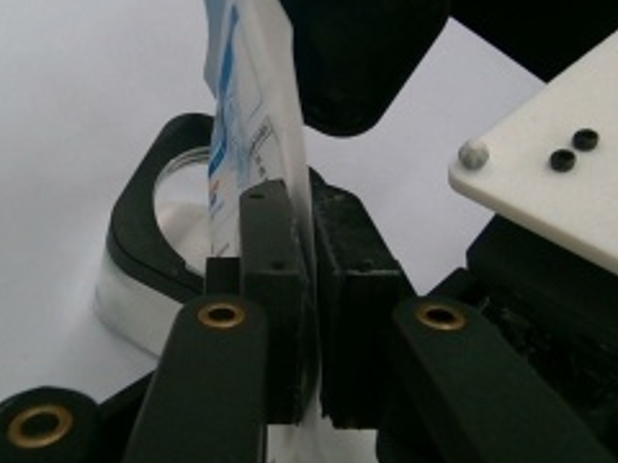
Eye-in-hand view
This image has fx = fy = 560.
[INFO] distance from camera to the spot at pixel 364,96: 0.215 meters
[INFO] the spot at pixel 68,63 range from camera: 0.307 meters
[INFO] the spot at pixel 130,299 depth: 0.207 meters
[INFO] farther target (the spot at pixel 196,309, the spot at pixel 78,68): the spot at pixel 78,68
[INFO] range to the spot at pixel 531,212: 0.128 meters
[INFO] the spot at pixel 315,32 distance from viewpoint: 0.203 meters
